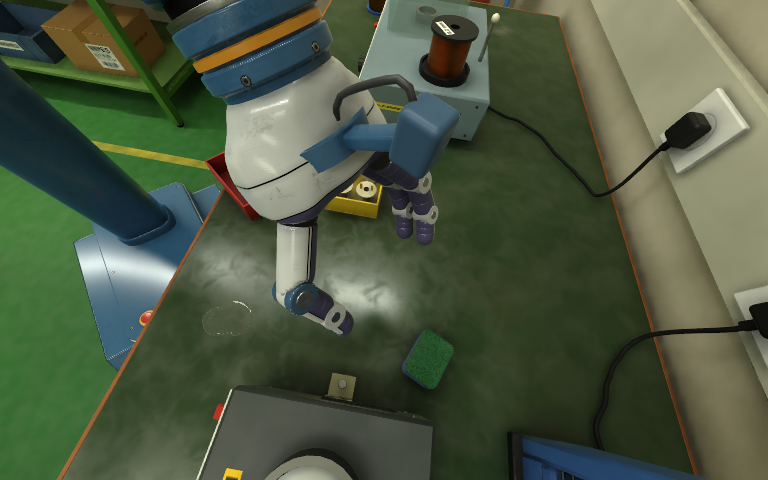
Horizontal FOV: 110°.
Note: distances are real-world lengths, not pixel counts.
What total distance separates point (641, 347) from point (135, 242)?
1.36m

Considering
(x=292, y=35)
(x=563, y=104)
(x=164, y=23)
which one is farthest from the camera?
(x=164, y=23)

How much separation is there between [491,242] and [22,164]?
102.9 cm

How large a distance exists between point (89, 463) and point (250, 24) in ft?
1.50

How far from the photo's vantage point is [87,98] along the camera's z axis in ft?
5.41

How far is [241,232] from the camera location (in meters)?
0.43

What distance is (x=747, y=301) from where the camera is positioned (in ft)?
1.00

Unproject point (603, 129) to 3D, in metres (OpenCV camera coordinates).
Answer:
(0.496, -0.250, 0.618)

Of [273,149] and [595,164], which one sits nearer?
[273,149]

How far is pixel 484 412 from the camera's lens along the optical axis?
1.133 ft

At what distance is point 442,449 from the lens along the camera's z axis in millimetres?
324

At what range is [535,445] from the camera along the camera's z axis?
0.29 meters

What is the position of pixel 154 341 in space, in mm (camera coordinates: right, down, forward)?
(-296, 131, 352)

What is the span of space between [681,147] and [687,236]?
13.1cm

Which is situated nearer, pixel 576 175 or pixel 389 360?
pixel 389 360

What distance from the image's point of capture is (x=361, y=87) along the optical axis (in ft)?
0.34

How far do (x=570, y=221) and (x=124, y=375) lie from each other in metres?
0.71

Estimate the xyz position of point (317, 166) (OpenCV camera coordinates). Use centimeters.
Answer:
(-3.1, -3.4, 12.5)

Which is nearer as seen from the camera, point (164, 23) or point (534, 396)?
point (534, 396)

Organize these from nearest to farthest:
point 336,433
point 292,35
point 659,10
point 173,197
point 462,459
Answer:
1. point 292,35
2. point 336,433
3. point 462,459
4. point 659,10
5. point 173,197

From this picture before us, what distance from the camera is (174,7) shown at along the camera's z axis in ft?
0.31

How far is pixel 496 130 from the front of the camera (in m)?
0.60

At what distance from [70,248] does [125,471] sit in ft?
4.78
